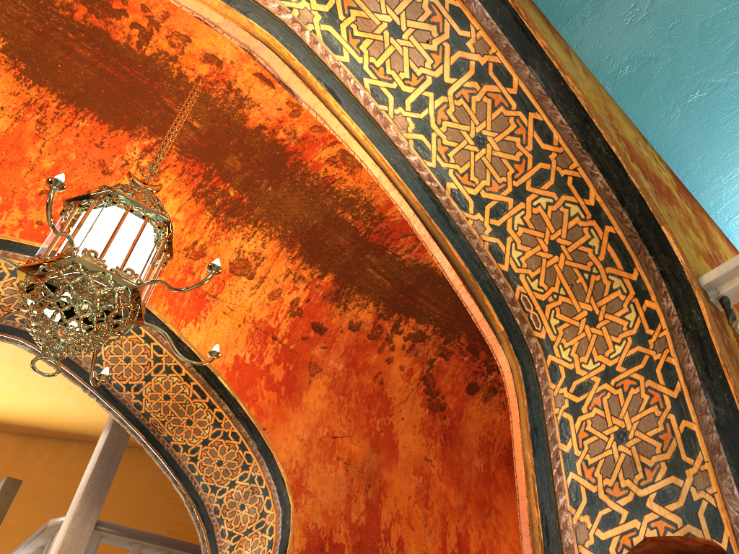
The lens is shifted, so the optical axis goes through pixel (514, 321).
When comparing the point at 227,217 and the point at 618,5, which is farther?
the point at 227,217

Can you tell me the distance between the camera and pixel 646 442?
2.67 metres

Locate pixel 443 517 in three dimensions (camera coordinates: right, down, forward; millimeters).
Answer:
(-629, 1746, 5459)

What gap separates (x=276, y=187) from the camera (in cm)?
476

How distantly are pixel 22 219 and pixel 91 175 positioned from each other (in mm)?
497

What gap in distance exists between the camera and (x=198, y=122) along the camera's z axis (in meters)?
4.34

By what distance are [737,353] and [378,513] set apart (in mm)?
3292

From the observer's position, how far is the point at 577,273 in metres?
3.27

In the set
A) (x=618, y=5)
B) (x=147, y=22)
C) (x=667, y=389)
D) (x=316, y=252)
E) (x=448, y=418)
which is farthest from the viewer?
(x=448, y=418)

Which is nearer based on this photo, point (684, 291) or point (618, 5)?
point (684, 291)

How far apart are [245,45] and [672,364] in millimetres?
2724

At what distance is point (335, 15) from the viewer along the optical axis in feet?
10.1

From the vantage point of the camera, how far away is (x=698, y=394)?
2611mm

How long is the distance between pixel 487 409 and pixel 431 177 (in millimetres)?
3526

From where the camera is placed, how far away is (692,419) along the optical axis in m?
2.57

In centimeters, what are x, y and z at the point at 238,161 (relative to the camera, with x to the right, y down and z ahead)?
(-209, -119, 456)

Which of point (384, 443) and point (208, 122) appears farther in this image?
point (384, 443)

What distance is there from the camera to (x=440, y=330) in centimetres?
598

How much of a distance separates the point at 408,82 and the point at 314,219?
2.13 meters

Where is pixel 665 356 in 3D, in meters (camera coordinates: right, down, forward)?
(0.68, 0.16, 2.82)

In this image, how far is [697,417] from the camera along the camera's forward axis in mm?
2560

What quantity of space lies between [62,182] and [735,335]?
2.79 metres

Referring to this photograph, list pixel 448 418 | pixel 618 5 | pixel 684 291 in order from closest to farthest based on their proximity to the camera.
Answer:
pixel 684 291, pixel 618 5, pixel 448 418
